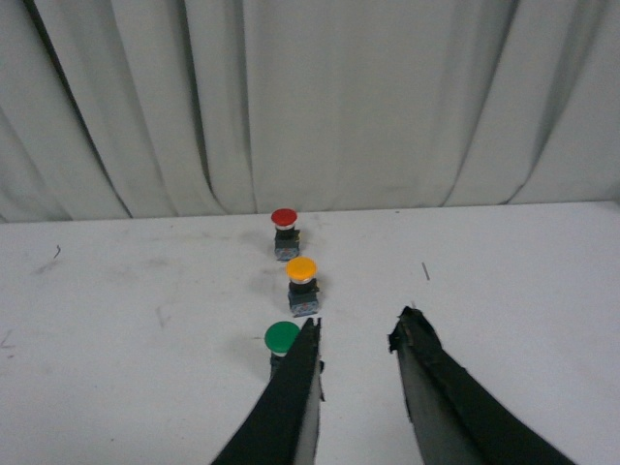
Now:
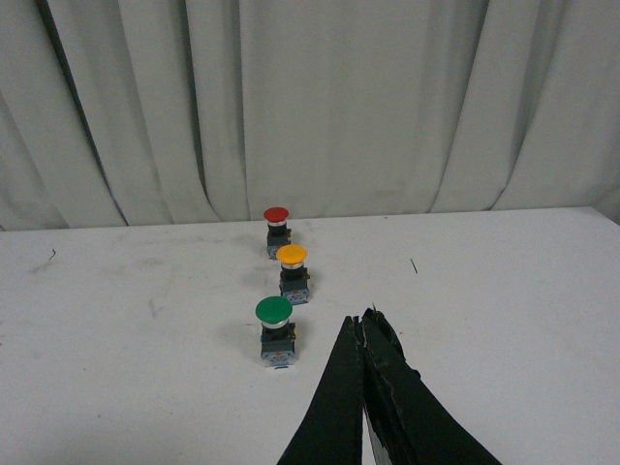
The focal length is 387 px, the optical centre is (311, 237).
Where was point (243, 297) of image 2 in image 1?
[251, 306]
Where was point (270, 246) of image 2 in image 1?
[278, 248]
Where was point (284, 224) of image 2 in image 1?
[292, 227]
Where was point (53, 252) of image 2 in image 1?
[58, 249]
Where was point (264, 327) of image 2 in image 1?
[274, 354]
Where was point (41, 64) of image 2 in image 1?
[28, 57]
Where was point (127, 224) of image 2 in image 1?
[131, 216]
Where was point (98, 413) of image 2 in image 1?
[111, 435]
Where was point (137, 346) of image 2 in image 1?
[146, 361]
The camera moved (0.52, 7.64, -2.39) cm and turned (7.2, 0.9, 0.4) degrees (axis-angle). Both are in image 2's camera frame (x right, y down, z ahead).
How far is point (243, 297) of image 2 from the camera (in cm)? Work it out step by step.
Match in image 1: (251, 306)
Lens distortion: small
Corrected for the turn = (251, 306) rotated by (-7.2, -0.9, -0.4) degrees = (243, 358)
Shift in y = 358 − 297 = 61 px
Pixels from centre = 358 − 237 = 121 px
Depth = (focal length × move down − pixels from centre × move ahead) ÷ shift = (387 × 7.64 − 121 × (-2.39)) ÷ 61 = (2956.68 − (-289.19)) ÷ 61 = 3245.87 ÷ 61 = 53.2 cm
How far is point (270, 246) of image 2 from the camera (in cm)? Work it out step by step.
Match in image 1: (278, 248)
Lens distortion: small
Corrected for the turn = (278, 248) rotated by (-7.2, -0.9, -0.4) degrees = (272, 297)
Shift in y = 297 − 246 = 51 px
Pixels from centre = 297 − 237 = 60 px
Depth = (focal length × move down − pixels from centre × move ahead) ÷ shift = (387 × 7.64 − 60 × (-2.39)) ÷ 51 = (2956.68 − (-143.4)) ÷ 51 = 3100.08 ÷ 51 = 60.8 cm
